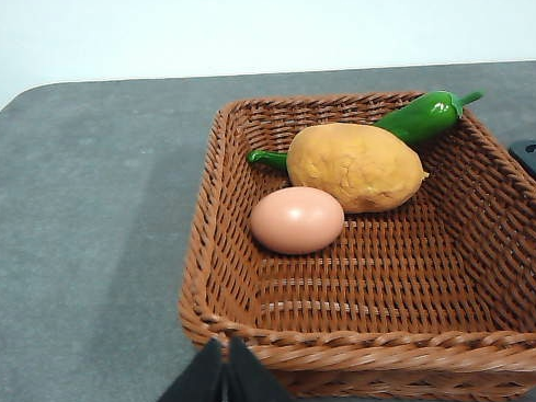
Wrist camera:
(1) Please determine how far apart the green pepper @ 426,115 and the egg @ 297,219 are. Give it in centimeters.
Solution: 14.4
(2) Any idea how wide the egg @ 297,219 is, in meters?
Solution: 0.059
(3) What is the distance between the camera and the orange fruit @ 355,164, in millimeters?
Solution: 326
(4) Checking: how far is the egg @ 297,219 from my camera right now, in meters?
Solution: 0.303
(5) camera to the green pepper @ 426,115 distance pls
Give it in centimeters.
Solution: 36.7
